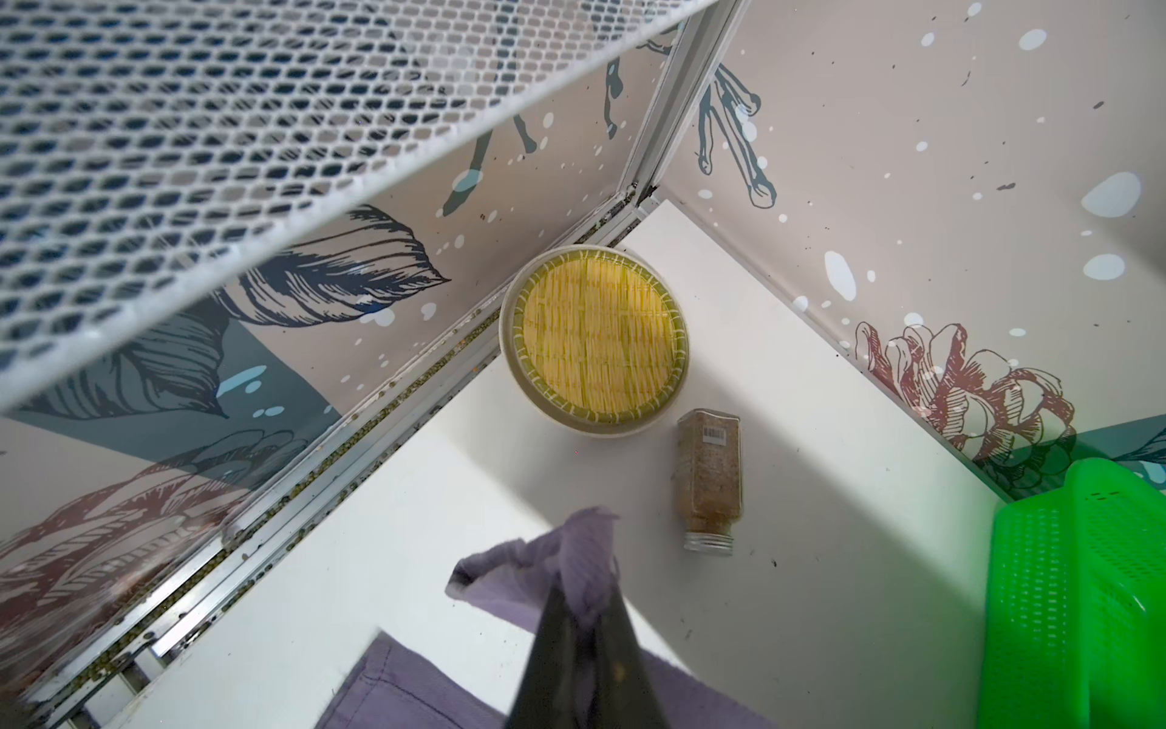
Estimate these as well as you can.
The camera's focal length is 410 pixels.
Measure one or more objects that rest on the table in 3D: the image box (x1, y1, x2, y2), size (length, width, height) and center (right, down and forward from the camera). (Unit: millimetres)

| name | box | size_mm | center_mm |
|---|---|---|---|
| glass spice jar | [673, 409, 743, 556] | [110, 51, 52] | [107, 101, 379] |
| yellow round plate | [500, 245, 689, 436] | [186, 184, 29] | [13, -26, 421] |

